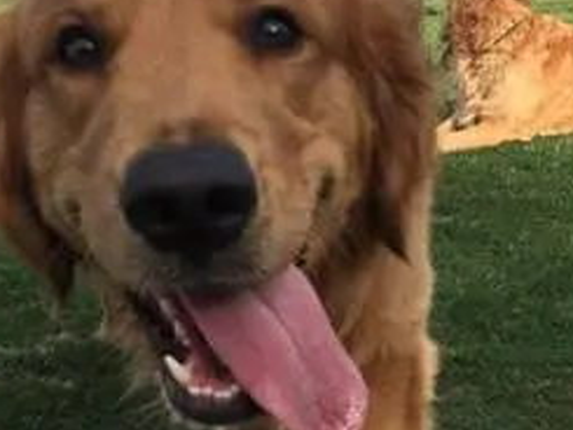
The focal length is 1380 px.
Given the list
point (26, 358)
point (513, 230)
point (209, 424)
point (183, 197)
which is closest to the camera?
point (183, 197)

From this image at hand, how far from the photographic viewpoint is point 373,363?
9.58 ft

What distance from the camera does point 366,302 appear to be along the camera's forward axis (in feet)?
9.60

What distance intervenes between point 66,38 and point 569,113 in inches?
265

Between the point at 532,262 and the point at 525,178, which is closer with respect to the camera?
the point at 532,262

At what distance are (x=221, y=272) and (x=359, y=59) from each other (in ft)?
2.37

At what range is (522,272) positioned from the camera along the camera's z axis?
5.14 m

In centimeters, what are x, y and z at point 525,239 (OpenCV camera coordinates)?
(98, 10, 559)

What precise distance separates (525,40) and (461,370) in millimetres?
5361

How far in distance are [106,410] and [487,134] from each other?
16.8 feet

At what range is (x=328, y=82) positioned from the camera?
268cm

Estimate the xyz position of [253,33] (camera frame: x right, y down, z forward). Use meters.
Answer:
(-0.06, -0.34, 2.59)

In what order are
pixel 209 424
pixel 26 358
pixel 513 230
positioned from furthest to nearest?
pixel 513 230, pixel 26 358, pixel 209 424

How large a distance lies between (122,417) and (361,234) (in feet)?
4.92

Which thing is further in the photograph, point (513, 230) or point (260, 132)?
point (513, 230)

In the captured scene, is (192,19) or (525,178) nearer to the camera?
(192,19)

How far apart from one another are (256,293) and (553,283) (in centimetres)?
278

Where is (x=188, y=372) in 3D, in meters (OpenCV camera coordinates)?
(-0.18, 0.29, 2.54)

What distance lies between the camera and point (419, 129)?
9.60 ft

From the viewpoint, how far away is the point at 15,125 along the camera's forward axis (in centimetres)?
292

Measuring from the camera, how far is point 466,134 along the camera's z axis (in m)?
8.88

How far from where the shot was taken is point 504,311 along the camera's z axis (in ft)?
15.5

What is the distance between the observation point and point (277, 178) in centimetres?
232
